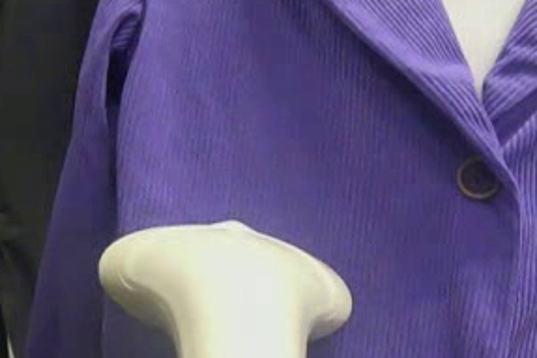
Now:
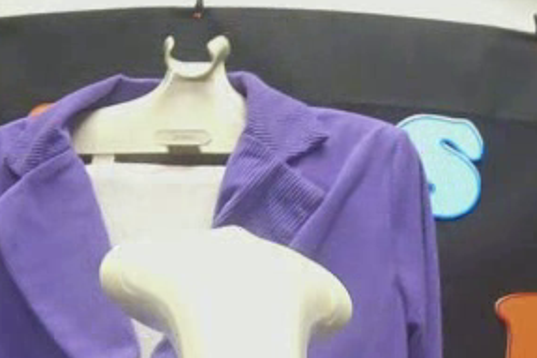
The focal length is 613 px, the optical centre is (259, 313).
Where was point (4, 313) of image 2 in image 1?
[260, 6]
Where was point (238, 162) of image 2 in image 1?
out of view
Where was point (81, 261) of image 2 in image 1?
out of view
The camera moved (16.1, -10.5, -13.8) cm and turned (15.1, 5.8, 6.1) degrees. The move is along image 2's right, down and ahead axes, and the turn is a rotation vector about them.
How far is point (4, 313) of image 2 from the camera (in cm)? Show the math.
In image 1: (260, 6)
Lens distortion: too large to triangulate
Estimated depth ≈ 47.1 cm
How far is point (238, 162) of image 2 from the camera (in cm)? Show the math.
In image 1: out of view, so can't triangulate
Estimated depth ≈ 50.1 cm
